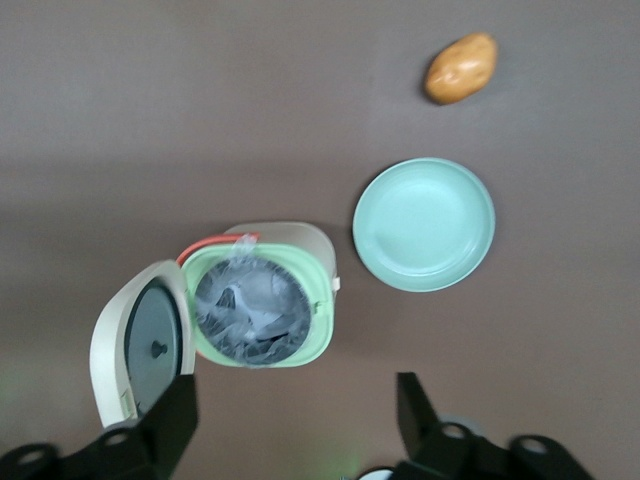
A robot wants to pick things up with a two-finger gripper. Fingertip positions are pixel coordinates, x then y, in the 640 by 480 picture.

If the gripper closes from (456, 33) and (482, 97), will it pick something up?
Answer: Yes

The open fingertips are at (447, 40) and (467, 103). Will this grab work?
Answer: Yes

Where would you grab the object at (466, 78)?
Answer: [[444, 40], [475, 101]]

